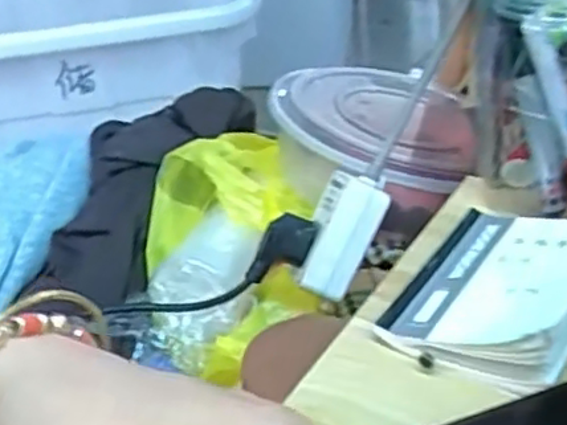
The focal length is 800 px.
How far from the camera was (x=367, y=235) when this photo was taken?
0.562 meters

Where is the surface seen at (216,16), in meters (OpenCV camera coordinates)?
(-0.088, -0.259, 1.063)

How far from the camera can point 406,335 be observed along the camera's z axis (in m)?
0.441

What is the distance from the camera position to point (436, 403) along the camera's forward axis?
1.413 feet

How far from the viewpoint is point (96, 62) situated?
1.124 m

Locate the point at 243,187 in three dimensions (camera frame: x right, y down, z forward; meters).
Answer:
(-0.032, -0.020, 0.632)

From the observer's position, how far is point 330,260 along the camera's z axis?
22.27 inches

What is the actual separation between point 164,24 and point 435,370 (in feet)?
2.495

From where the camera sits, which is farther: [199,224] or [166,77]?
[166,77]

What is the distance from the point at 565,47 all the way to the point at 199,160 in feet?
0.975

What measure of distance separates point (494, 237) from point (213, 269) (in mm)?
206

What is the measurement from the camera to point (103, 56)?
1115mm

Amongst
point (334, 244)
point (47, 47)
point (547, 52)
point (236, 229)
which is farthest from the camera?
point (47, 47)

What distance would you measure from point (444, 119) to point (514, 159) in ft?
0.774

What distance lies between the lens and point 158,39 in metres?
1.085

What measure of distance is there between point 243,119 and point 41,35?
0.409m

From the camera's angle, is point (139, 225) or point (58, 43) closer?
point (139, 225)

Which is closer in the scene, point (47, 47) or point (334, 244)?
point (334, 244)

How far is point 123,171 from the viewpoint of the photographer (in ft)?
2.305

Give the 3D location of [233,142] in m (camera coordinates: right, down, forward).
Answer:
(-0.044, -0.062, 0.714)

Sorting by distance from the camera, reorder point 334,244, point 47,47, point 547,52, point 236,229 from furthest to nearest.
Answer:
point 47,47 → point 236,229 → point 334,244 → point 547,52

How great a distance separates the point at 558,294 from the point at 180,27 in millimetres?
764

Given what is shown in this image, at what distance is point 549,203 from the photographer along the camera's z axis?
1.725 feet
